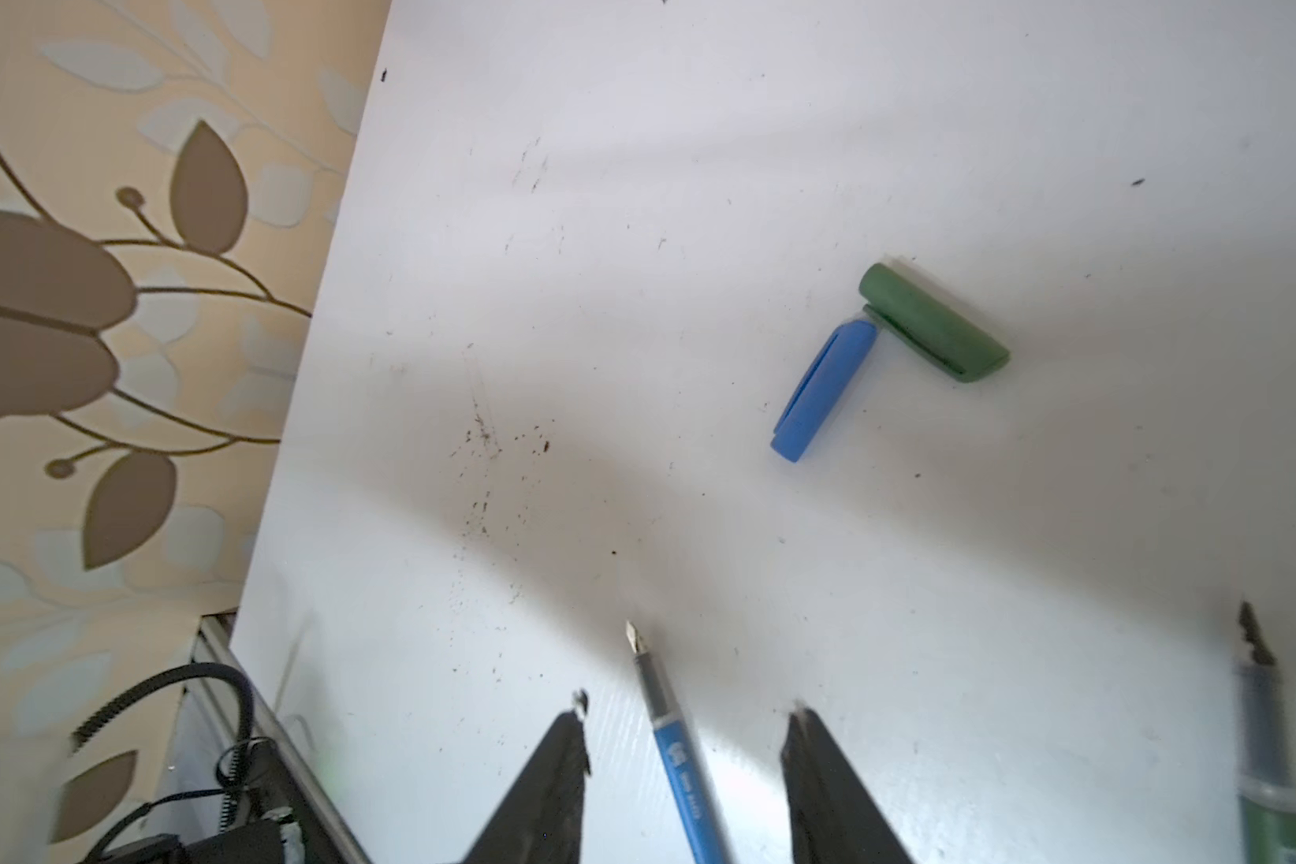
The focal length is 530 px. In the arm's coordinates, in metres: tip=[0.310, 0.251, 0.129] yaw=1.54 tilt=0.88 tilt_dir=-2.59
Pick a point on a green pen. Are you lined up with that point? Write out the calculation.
Green pen: pixel (1273, 806)
Spot straight below the gripper: (861, 655)
Error right in the image: about 0.099 m
Error up in the image: about -0.024 m
Image right, in the arm's axes = (cos(yaw), sin(yaw)) = (cos(1.54), sin(1.54)) = (0.031, 1.000)
Image up, in the arm's axes = (-sin(yaw), cos(yaw)) = (-1.000, 0.031)
Move = error right * image right + error up * image up = 0.099 * (0.031, 1.000) + (-0.024) * (-1.000, 0.031) = (0.027, 0.098) m
Target = tip + move = (0.310, 0.251) + (0.027, 0.098) = (0.337, 0.349) m
Distance to move = sqrt(0.027^2 + 0.098^2) = 0.102 m
Lined up (within 0.02 m)? 0.102 >= 0.02, so no
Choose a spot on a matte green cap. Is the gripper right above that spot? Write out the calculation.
Matte green cap: pixel (921, 320)
Spot straight below the gripper: (861, 655)
Error right in the image: about 0.034 m
Error up in the image: about 0.110 m
Image right, in the arm's axes = (cos(yaw), sin(yaw)) = (cos(1.54), sin(1.54)) = (0.031, 1.000)
Image up, in the arm's axes = (-sin(yaw), cos(yaw)) = (-1.000, 0.031)
Move = error right * image right + error up * image up = 0.034 * (0.031, 1.000) + 0.110 * (-1.000, 0.031) = (-0.109, 0.037) m
Target = tip + move = (0.310, 0.251) + (-0.109, 0.037) = (0.201, 0.288) m
Distance to move = sqrt((-0.109)^2 + 0.037^2) = 0.115 m
Lined up (within 0.02 m)? 0.115 >= 0.02, so no
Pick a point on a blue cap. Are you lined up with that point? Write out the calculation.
Blue cap: pixel (847, 346)
Spot straight below the gripper: (861, 655)
Error right in the image: about 0.007 m (measured in the arm's xy plane; from this camera angle, the point appears left of the landing spot)
Error up in the image: about 0.107 m
Image right, in the arm's axes = (cos(yaw), sin(yaw)) = (cos(1.54), sin(1.54)) = (0.031, 1.000)
Image up, in the arm's axes = (-sin(yaw), cos(yaw)) = (-1.000, 0.031)
Move = error right * image right + error up * image up = 0.007 * (0.031, 1.000) + 0.107 * (-1.000, 0.031) = (-0.107, 0.010) m
Target = tip + move = (0.310, 0.251) + (-0.107, 0.010) = (0.203, 0.261) m
Distance to move = sqrt((-0.107)^2 + 0.010^2) = 0.107 m
Lined up (within 0.02 m)? 0.107 >= 0.02, so no
